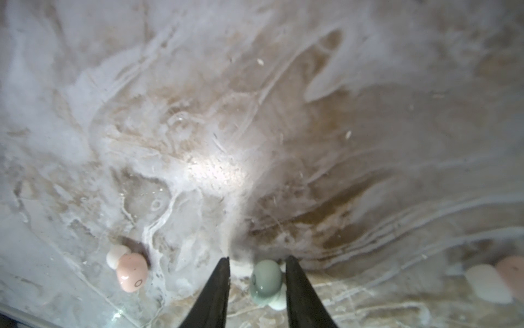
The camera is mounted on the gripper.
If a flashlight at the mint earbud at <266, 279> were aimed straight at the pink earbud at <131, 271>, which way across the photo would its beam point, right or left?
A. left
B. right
A.
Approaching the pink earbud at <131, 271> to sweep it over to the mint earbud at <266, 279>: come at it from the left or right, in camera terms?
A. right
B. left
B.
